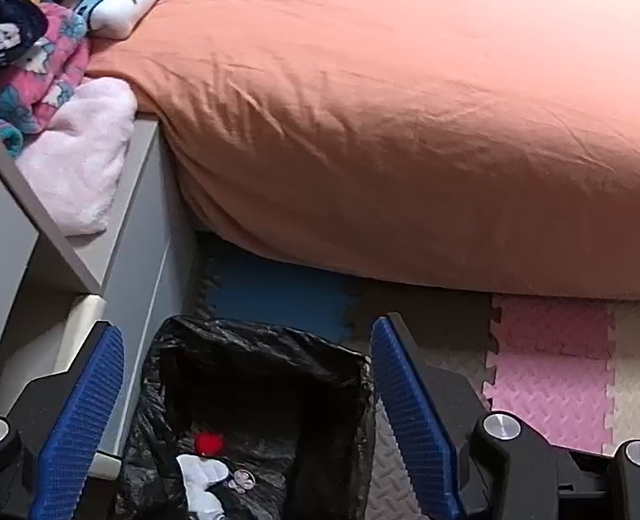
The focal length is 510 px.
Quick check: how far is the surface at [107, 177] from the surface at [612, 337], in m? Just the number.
1.026
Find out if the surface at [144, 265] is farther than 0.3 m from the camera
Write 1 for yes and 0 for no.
1
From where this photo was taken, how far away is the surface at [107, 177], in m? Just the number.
0.576
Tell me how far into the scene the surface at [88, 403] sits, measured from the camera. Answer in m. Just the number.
0.092
